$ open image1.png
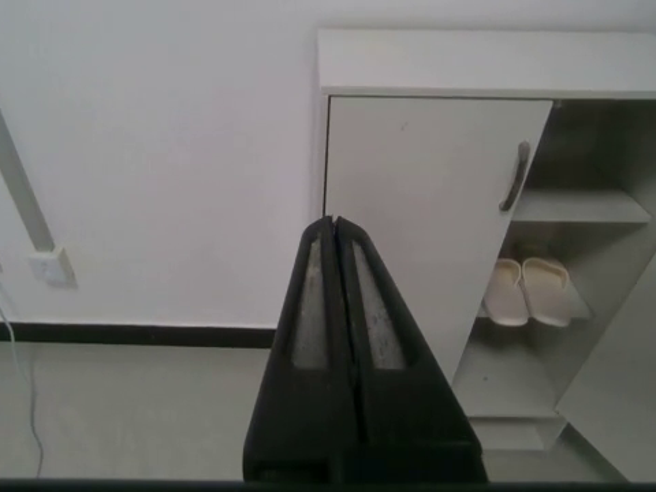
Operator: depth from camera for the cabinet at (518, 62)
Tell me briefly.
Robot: It's 0.540 metres away.
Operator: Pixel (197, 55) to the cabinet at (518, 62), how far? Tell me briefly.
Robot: I'd say 0.463 metres.
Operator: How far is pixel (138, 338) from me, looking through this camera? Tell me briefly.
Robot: It's roughly 1.069 metres from the lens.
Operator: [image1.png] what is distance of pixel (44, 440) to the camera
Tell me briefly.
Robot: That's 0.900 metres.
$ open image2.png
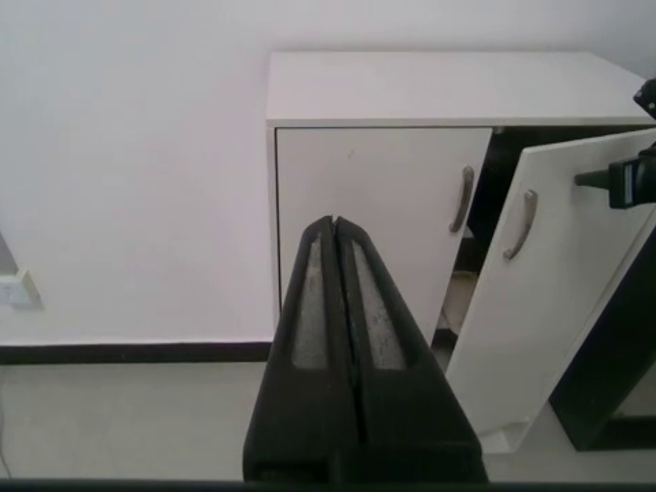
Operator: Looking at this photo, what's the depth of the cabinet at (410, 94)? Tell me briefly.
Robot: Roughly 0.528 metres from the viewpoint.
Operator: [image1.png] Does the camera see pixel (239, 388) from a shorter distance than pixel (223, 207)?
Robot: No.
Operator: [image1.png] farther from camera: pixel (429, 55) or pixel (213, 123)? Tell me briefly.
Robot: Pixel (213, 123) is deeper.
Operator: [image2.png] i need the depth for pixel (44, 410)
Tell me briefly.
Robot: About 0.976 metres.
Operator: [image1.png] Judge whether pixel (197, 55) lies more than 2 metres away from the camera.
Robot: No.
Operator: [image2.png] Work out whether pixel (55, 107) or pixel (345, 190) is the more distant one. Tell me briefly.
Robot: My answer is pixel (55, 107).
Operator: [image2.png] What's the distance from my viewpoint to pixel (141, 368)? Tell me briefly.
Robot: Close to 1.076 metres.
